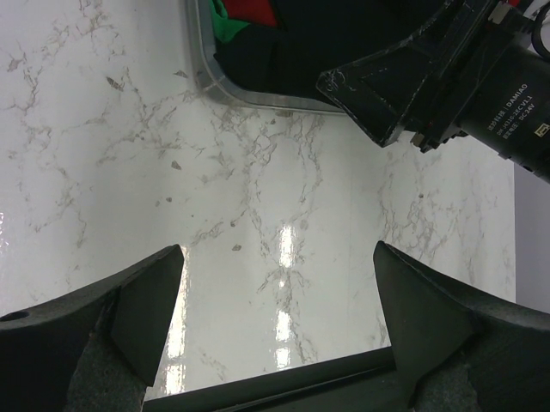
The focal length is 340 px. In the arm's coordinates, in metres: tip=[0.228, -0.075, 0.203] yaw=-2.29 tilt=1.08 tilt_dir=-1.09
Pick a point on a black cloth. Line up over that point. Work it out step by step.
Black cloth: at (325, 34)
Where the gripper would land: (161, 243)
Error right in the picture ≈ 0.146 m
Error up in the picture ≈ 0.218 m
Picture right, in the arm's axes = (cos(yaw), sin(yaw)) = (cos(-2.29), sin(-2.29)) = (-0.659, -0.752)
Picture up, in the arm's axes = (-sin(yaw), cos(yaw)) = (0.752, -0.659)
Move = error right × picture right + error up × picture up = 0.146 × (-0.659, -0.752) + 0.218 × (0.752, -0.659) = (0.068, -0.253) m
Goal = tip + move = (0.228, -0.075) + (0.068, -0.253) = (0.296, -0.328) m
Length of the move = √(0.068² + (-0.253)²) = 0.262 m
Lined up to begin with (within 0.02 m)? 0.262 ≥ 0.02, so no
